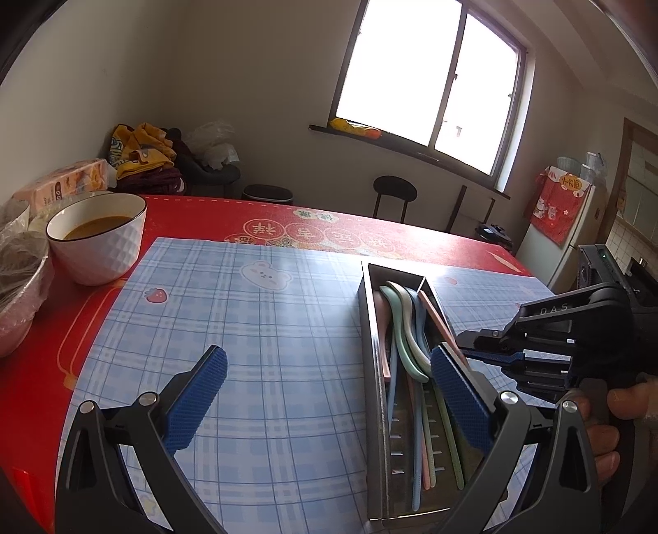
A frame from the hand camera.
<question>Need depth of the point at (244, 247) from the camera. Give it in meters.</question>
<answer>Approximately 0.353 m</answer>
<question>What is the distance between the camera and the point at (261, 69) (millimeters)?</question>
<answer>Approximately 850 mm</answer>
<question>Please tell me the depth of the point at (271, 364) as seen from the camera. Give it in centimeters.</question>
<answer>Approximately 20.3 cm</answer>
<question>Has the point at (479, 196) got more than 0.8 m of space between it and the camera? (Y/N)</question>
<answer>Y</answer>
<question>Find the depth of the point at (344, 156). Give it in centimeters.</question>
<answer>Approximately 117.9 cm</answer>
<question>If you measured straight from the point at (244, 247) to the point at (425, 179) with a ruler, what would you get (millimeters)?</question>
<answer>Approximately 1311 mm</answer>
